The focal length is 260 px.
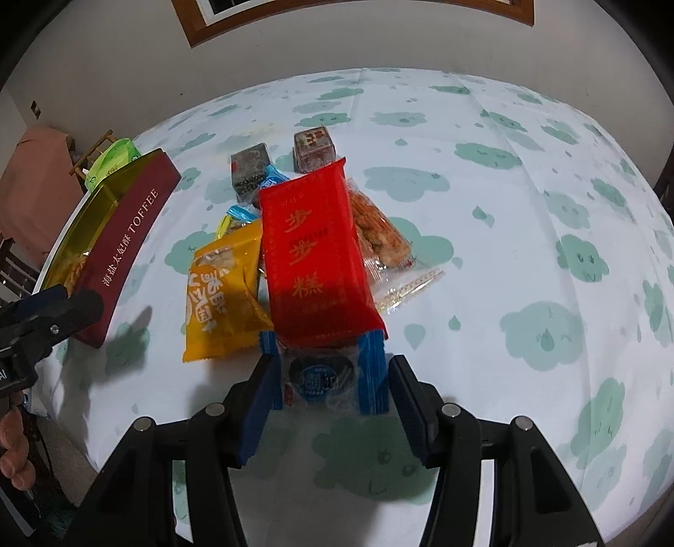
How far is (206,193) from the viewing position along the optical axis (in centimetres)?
23.0

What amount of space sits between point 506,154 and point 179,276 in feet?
1.059

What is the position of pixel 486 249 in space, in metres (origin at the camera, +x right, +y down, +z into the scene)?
(0.101, -0.027, 0.146)

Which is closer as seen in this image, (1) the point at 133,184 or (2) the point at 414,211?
(2) the point at 414,211

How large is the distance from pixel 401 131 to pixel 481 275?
18.0 cm

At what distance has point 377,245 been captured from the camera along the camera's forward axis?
143 millimetres

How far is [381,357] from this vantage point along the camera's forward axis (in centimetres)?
10.7

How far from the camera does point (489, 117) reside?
0.228 m

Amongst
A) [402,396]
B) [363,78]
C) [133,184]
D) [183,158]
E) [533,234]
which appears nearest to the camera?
[402,396]

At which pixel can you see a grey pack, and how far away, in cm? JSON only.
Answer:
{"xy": [249, 170], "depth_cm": 18.6}

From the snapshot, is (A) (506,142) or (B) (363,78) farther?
(B) (363,78)

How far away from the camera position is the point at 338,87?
321 millimetres

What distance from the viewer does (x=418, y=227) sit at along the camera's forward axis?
0.163m

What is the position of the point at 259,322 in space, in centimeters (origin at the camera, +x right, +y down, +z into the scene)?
(-3.7, 1.6, 12.9)

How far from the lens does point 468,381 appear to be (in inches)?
4.46

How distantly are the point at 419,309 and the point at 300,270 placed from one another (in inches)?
2.67

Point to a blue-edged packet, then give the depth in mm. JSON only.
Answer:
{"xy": [322, 376], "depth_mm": 113}

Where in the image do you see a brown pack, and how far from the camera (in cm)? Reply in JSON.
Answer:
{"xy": [314, 150], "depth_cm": 19.1}

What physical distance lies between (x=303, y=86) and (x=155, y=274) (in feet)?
1.318

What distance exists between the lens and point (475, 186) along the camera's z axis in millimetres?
173
